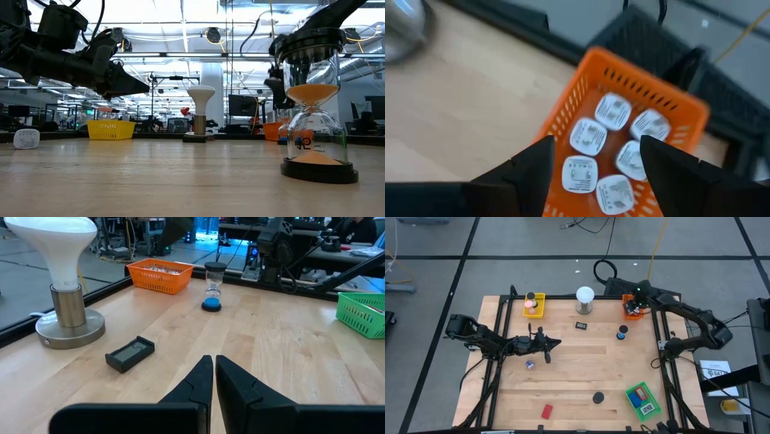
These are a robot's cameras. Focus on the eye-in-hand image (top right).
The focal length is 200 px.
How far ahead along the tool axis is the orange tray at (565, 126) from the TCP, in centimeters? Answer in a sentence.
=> Along where the gripper points, the separation between its tips and the orange tray at (565, 126) is 7.7 cm.
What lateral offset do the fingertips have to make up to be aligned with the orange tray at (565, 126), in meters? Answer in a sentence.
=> The sideways correction needed to align the end effector with the orange tray at (565, 126) is 0.024 m left.
